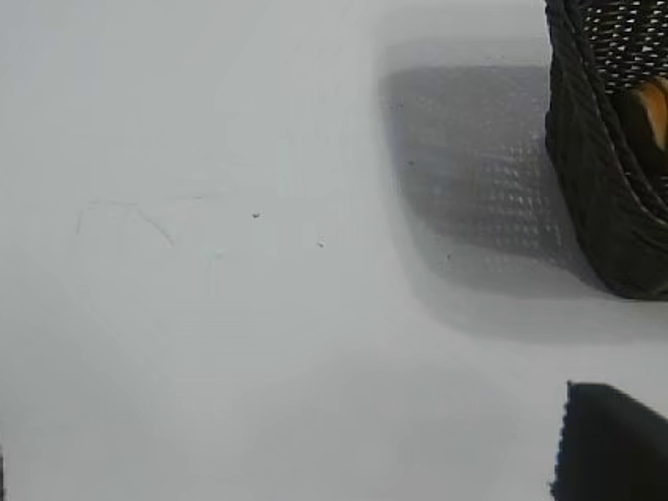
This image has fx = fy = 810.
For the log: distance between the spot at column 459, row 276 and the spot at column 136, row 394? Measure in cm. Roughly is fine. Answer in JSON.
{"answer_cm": 19}
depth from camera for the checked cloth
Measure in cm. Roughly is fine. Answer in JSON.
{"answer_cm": null}
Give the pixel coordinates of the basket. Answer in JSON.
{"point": [593, 196]}
